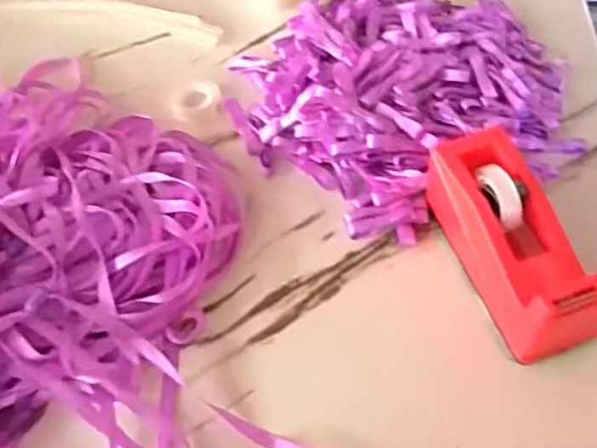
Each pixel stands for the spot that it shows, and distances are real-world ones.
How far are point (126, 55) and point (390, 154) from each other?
0.320m

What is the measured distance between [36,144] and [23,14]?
0.157 meters

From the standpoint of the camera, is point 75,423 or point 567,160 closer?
point 75,423

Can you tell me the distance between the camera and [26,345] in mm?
406

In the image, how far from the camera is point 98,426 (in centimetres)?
39.8

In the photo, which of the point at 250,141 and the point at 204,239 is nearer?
the point at 204,239

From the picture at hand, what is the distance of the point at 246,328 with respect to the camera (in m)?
0.441

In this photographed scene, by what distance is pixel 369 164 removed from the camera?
19.05 inches

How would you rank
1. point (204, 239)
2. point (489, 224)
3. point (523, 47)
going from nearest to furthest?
point (489, 224) < point (204, 239) < point (523, 47)

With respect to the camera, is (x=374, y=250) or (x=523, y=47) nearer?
(x=374, y=250)

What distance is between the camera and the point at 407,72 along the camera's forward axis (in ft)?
1.657

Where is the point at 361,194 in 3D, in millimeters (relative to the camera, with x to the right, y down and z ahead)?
(52, -26, 484)

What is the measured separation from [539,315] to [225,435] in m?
0.209

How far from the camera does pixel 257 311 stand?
44.8cm

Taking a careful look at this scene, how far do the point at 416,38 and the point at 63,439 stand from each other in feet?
1.409

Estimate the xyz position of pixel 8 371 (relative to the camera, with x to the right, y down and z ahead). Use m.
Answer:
(-0.180, 0.090, 0.399)

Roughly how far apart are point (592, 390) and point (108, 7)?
557 millimetres

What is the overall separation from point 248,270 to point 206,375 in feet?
0.273

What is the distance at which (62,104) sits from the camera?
0.576m

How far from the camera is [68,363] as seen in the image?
404mm

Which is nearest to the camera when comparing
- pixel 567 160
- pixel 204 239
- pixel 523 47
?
pixel 204 239

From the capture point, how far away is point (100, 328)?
418mm

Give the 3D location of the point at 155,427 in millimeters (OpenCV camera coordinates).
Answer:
(-91, 128, 406)
